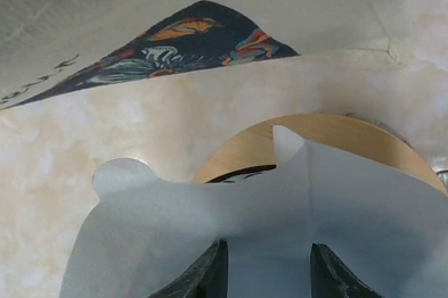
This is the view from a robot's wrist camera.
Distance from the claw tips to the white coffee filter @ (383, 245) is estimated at 38 mm.
